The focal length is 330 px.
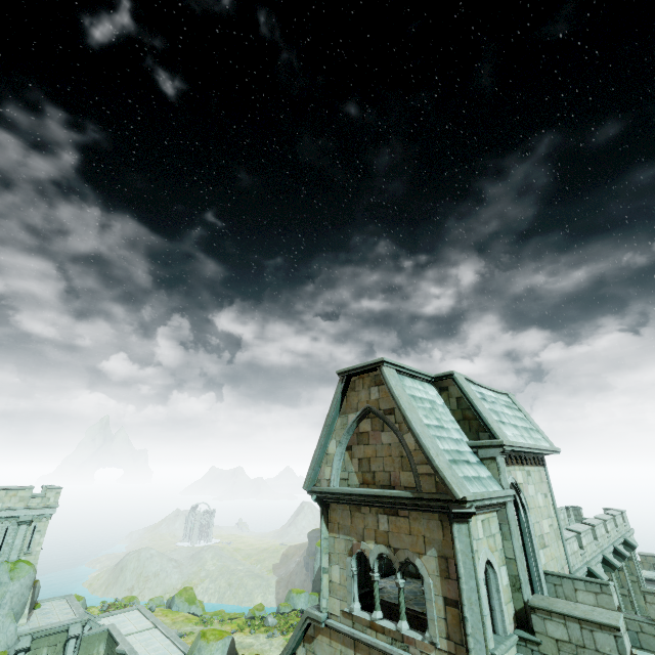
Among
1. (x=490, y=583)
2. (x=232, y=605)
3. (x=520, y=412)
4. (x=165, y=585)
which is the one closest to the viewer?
(x=490, y=583)

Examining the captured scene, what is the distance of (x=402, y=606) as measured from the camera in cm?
988

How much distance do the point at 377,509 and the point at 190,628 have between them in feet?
159

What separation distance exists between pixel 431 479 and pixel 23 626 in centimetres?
3959

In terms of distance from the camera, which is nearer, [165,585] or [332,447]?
[332,447]

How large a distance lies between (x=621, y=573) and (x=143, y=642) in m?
37.2

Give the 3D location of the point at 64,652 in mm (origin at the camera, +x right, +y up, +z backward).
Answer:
(-22920, -28370, -28594)

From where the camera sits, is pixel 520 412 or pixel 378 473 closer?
pixel 378 473

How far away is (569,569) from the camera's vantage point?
13.9 m

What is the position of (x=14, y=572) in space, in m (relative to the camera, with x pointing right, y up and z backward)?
(-26.69, -20.92, -27.95)

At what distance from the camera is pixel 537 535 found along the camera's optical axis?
12680 mm

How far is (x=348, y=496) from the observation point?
11859mm

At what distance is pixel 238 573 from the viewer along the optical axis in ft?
249

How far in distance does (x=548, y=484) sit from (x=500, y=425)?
5.50 m

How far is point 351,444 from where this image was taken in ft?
42.3

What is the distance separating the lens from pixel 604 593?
10.8 m

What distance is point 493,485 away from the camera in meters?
10.8

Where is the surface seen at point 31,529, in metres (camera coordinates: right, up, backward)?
(-27.07, -18.47, -29.92)

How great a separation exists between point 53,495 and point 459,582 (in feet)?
126

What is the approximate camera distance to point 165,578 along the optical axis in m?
74.8

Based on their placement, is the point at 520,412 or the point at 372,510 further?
the point at 520,412

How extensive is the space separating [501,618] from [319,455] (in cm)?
726

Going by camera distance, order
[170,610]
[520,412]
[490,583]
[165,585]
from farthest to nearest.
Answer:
[165,585]
[170,610]
[520,412]
[490,583]
